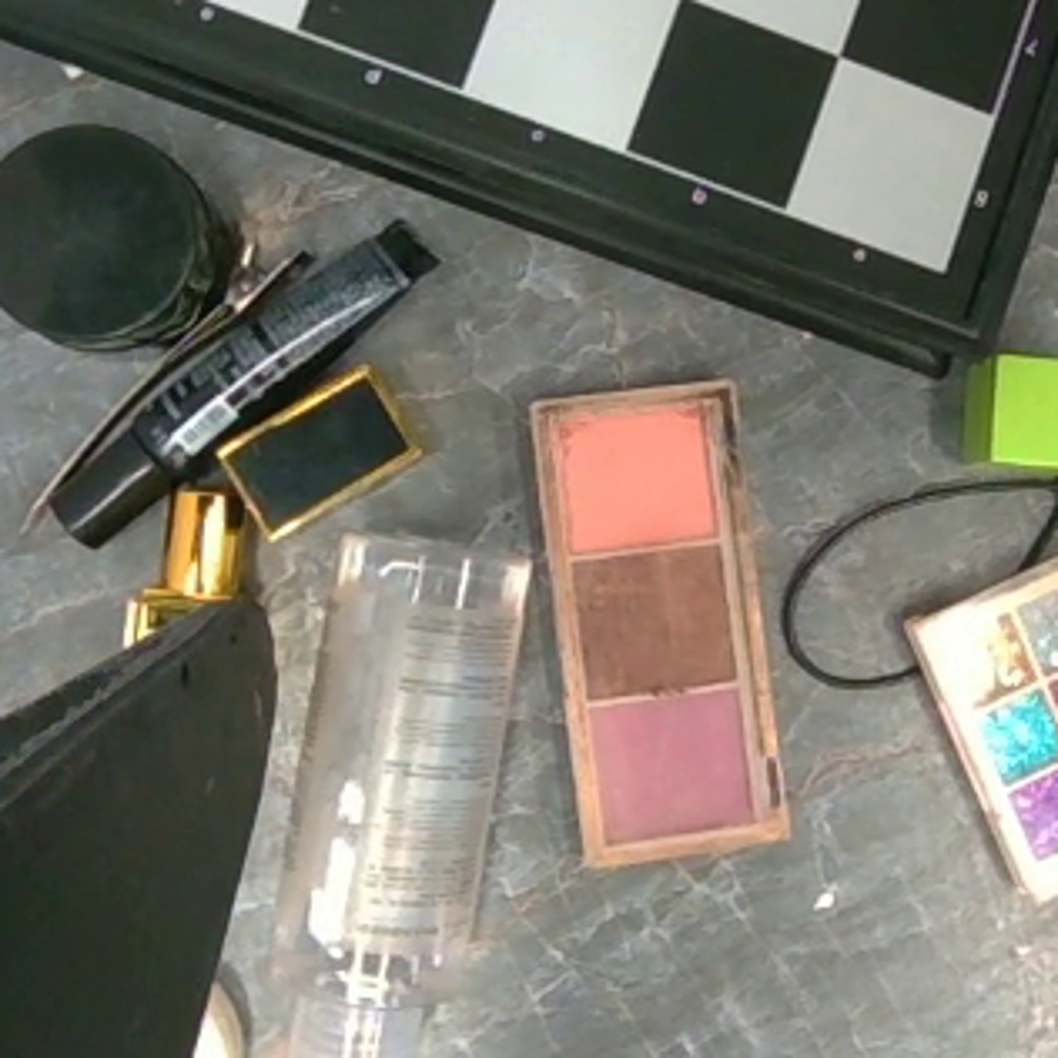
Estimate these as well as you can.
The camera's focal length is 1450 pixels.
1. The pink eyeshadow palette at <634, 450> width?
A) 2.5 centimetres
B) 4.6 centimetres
B
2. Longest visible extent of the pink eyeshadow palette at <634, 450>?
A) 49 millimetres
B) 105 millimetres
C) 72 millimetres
B
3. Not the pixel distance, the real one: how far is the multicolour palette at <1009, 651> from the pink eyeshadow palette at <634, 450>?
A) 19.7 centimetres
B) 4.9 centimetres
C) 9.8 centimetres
C
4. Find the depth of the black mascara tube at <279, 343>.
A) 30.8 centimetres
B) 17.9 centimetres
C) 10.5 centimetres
A
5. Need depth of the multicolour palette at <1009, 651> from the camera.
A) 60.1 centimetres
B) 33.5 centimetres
B
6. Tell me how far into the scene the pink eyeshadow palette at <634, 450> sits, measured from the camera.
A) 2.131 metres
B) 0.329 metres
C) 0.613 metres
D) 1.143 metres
B
